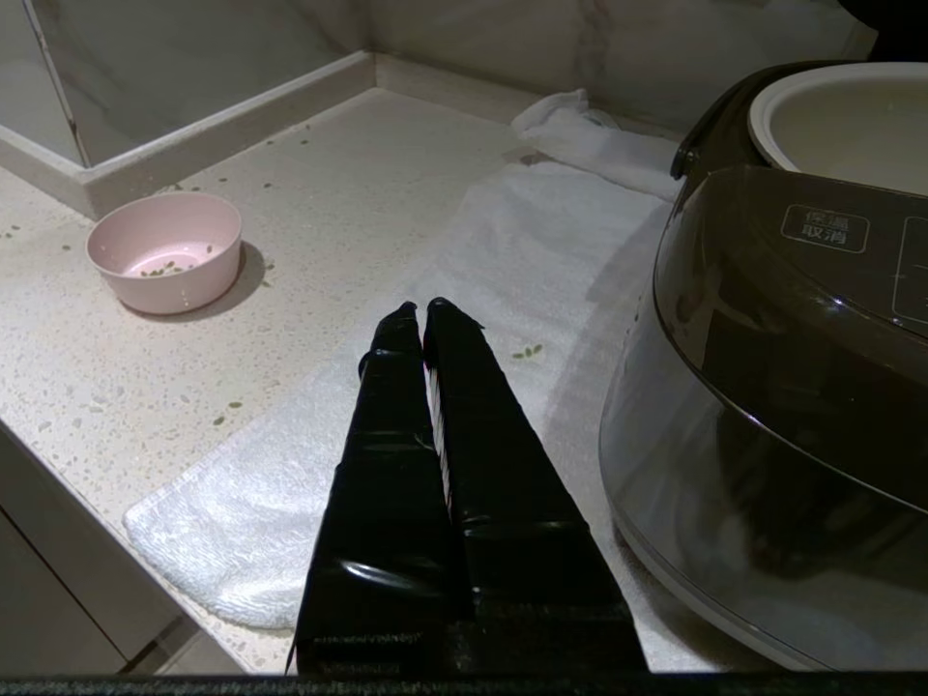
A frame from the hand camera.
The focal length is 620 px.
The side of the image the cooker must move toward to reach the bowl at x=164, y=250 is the left.
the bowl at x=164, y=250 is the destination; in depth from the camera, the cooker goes farther
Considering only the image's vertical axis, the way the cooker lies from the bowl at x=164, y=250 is down.
